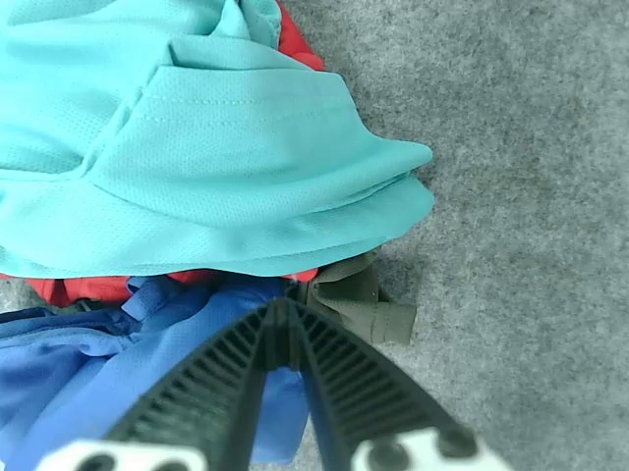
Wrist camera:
How far is the teal shirt at [198, 167] from where the picture was taken?
=> Somewhere near 14.5cm.
How far is the spot at [522, 325] from where the picture was taken?
=> Somewhere near 24.8cm.
How far is the spot at [612, 55] from where the picture was taken?
=> Somewhere near 22.0cm.
How far is the spot at [615, 403] from where the picture was taken?
=> Somewhere near 25.4cm.
How far is the spot at [222, 133] from where the picture was taken?
=> Somewhere near 14.6cm.
How far is the spot at [230, 365] from where the picture was taken?
=> Somewhere near 10.2cm.
What distance is the spot at [27, 251] from the camera at?
=> I'd estimate 15.1cm.
distance from camera to the spot at [562, 404]?
=> Roughly 25.5cm.
